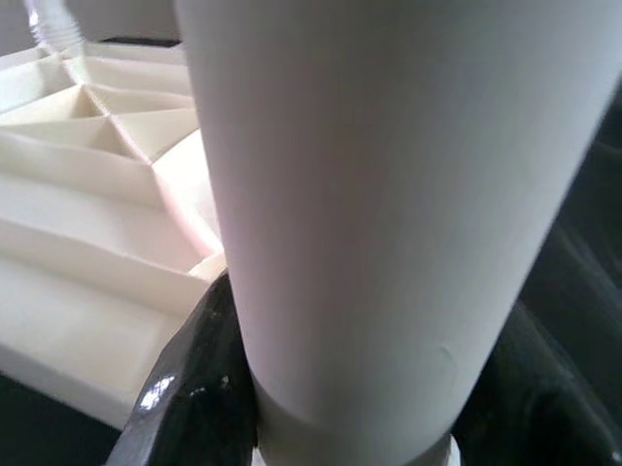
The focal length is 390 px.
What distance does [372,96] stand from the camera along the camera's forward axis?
40 millimetres

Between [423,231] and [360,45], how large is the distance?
0.022 m

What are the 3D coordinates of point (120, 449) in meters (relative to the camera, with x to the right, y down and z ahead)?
(-0.026, 0.031, 0.055)

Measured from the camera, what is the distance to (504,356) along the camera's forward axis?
0.187 feet

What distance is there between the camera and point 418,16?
1.44 inches

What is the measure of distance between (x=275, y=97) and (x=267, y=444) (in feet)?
0.191

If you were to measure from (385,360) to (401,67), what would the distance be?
0.035m

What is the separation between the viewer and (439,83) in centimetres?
3.9

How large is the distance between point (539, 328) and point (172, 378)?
0.057m

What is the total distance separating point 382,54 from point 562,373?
0.051 m

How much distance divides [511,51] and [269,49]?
0.93 inches

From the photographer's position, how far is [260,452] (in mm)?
72

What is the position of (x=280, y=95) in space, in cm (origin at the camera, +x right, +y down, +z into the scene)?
(-0.3, -1.4, 4.2)

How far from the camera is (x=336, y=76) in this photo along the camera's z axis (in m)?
0.039

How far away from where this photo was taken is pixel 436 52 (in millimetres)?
37

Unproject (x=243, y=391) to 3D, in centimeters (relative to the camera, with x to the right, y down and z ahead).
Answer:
(-1.0, 2.6, 6.1)

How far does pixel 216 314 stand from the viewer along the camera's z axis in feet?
0.213

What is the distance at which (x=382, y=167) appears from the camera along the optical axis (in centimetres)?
4.3
